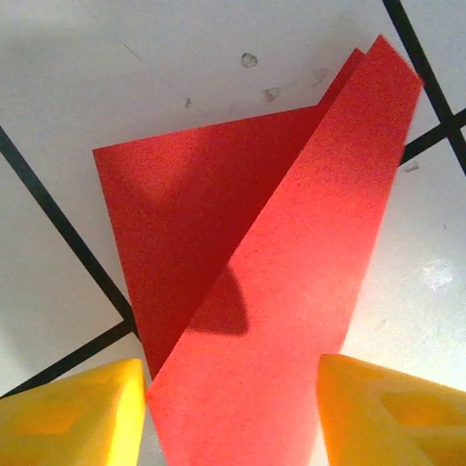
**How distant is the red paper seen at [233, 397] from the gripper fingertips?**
approx 1.1 centimeters

